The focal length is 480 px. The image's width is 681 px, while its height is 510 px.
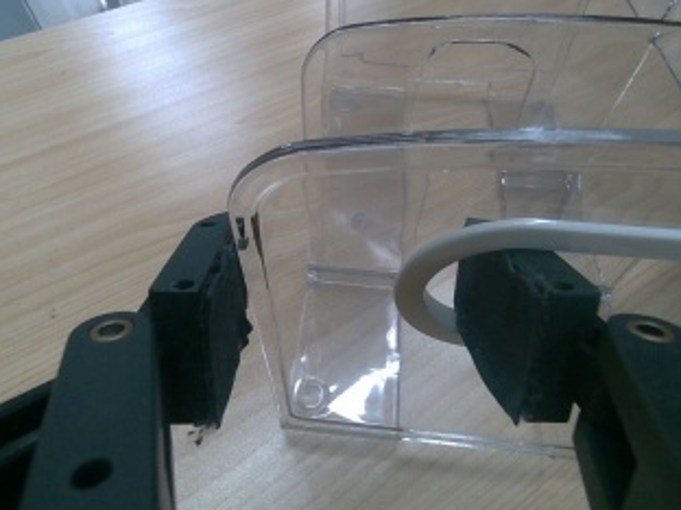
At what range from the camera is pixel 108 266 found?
0.236m

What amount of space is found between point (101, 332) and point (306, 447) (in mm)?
128

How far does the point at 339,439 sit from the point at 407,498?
0.032 m

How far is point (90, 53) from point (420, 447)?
0.369 metres

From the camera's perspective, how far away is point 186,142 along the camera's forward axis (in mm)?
295

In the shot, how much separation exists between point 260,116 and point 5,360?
0.200 m

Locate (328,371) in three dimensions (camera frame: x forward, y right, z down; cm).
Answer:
(20.2, -0.5, 5.0)

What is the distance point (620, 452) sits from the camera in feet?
0.228

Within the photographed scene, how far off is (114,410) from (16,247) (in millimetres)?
235

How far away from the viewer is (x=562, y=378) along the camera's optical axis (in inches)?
3.19

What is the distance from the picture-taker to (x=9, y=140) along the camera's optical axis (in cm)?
29.6

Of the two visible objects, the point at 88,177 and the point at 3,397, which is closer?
the point at 3,397

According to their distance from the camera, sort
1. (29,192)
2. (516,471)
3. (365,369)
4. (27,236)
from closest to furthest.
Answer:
(516,471), (365,369), (27,236), (29,192)

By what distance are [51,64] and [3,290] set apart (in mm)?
212

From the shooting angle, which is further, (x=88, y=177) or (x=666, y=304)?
(x=88, y=177)

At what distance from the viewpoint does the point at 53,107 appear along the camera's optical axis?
317mm

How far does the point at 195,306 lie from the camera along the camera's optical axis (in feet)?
0.251

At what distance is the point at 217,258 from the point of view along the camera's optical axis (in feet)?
0.288

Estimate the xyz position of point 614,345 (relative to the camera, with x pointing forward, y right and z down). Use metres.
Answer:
(0.070, 0.040, 0.013)

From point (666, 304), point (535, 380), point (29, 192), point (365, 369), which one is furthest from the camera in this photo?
point (29, 192)

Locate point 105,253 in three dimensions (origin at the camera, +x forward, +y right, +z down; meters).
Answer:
(0.241, -0.122, -0.001)

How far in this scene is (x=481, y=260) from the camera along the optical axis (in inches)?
3.80

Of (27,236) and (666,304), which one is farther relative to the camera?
(27,236)
